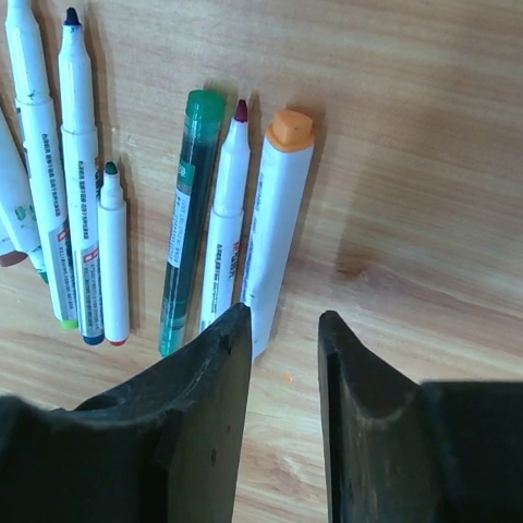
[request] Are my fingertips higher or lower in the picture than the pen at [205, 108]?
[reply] lower
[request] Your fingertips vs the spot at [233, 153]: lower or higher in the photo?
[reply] lower
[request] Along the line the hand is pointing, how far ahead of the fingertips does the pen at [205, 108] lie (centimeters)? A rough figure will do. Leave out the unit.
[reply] 3
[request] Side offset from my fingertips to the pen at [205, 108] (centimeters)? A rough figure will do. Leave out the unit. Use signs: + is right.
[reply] -2
